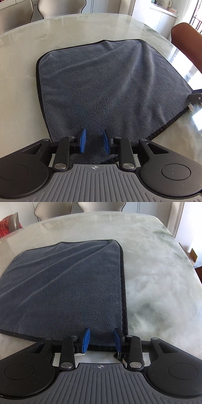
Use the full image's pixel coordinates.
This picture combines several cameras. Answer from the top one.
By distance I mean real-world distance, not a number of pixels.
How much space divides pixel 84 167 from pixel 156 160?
45 mm

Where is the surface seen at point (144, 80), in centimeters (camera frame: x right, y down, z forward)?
(9.9, -4.7, 24.8)

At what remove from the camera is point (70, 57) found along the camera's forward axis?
262 mm

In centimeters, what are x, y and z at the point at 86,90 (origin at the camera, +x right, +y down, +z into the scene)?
(-2.6, -2.0, 21.1)

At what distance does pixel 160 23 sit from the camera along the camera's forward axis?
1.451m

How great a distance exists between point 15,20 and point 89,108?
1.133 m

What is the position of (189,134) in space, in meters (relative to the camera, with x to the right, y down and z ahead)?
(0.199, 0.072, 0.195)

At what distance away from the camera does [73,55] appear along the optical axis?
0.266 meters

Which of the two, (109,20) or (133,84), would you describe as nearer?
(133,84)

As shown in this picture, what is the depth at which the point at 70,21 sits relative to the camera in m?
0.425

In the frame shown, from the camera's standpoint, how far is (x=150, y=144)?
85 millimetres

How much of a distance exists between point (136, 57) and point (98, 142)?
24.7cm

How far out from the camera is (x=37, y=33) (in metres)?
0.342

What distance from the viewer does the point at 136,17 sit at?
1.105 meters

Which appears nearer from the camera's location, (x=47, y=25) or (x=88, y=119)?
(x=88, y=119)

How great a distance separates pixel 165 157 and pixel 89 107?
0.480ft

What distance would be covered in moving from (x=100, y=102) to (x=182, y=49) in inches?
35.84

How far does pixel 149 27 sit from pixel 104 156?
0.674m

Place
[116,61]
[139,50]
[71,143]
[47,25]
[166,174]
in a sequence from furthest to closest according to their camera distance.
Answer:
[47,25], [139,50], [116,61], [71,143], [166,174]

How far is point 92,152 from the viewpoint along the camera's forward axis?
153 millimetres

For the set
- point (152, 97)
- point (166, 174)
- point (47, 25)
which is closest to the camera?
point (166, 174)

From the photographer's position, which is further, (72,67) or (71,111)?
(72,67)

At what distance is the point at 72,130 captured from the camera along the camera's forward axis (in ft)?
0.548
